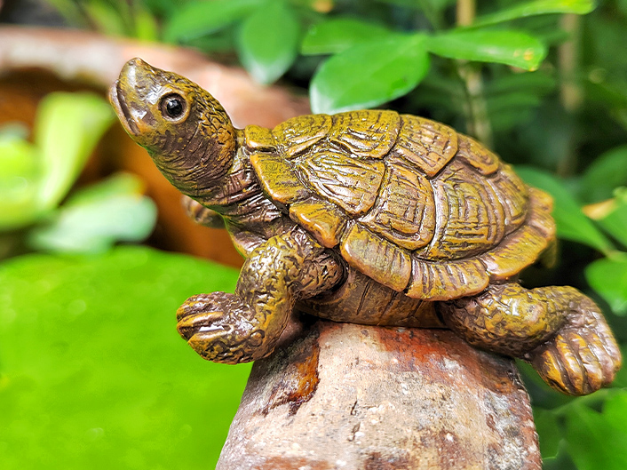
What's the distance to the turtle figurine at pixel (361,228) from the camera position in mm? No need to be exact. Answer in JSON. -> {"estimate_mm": 133}
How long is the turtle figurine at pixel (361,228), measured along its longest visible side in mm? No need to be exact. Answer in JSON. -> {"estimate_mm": 100}
